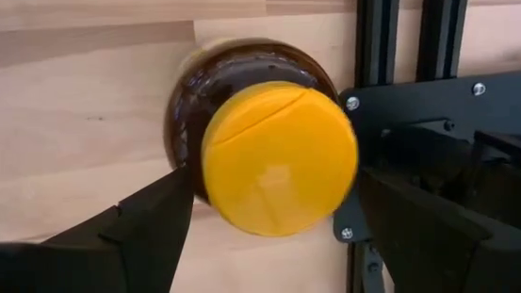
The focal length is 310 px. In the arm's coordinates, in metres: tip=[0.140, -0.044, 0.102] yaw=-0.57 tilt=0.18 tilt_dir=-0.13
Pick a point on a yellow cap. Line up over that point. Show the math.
Yellow cap: at (277, 155)
Going straight down, the gripper lands at: (280, 176)
Offset right in the image ≈ -0.006 m
Offset up in the image ≈ 0.014 m
Image right, in the arm's axes = (cos(yaw), sin(yaw)) = (cos(-0.57), sin(-0.57)) = (0.842, -0.540)
Image up, in the arm's axes = (-sin(yaw), cos(yaw)) = (0.540, 0.842)
Move = offset right · image right + offset up · image up = -0.006 · (0.842, -0.540) + 0.014 · (0.540, 0.842) = (0.003, 0.015) m
Target = tip + move = (0.140, -0.044) + (0.003, 0.015) = (0.143, -0.029) m
Distance to move = √(0.003² + 0.015²) = 0.015 m
Lined up to begin with (within 0.02 m)? 0.015 < 0.02, so yes
